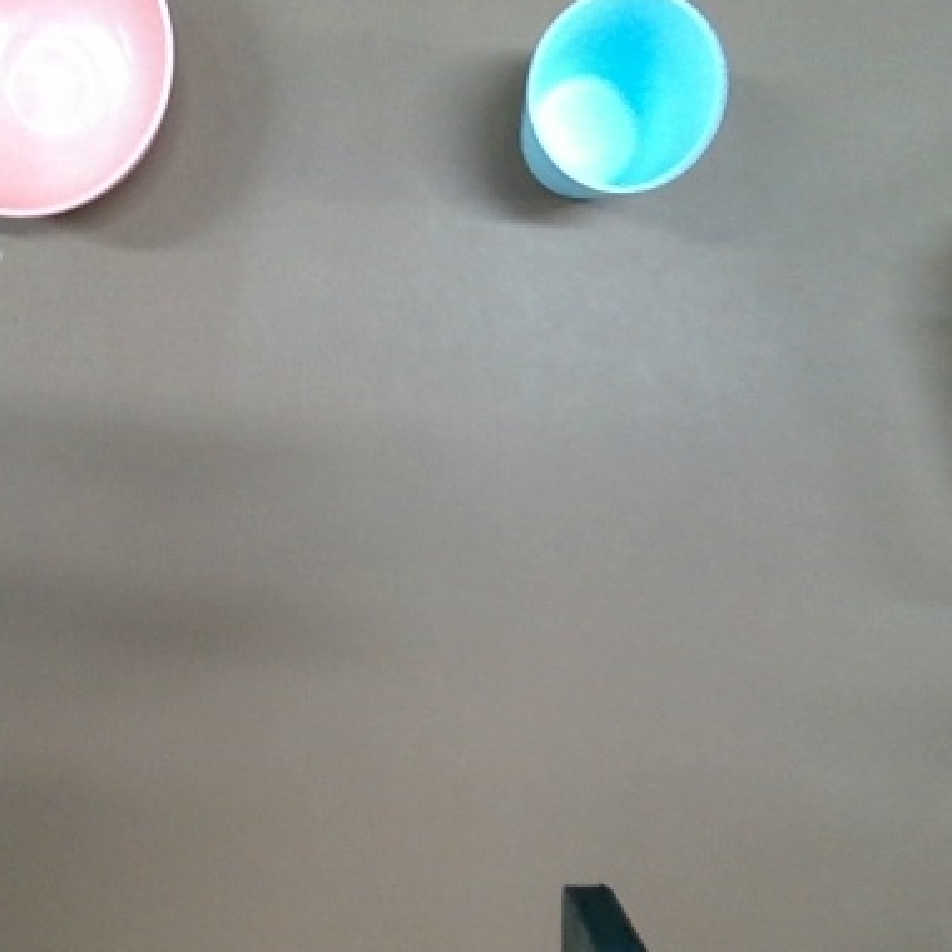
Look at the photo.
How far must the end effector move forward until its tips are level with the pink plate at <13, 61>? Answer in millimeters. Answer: 315 millimeters from the fingertips.
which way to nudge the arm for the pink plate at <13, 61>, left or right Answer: Left, I think.
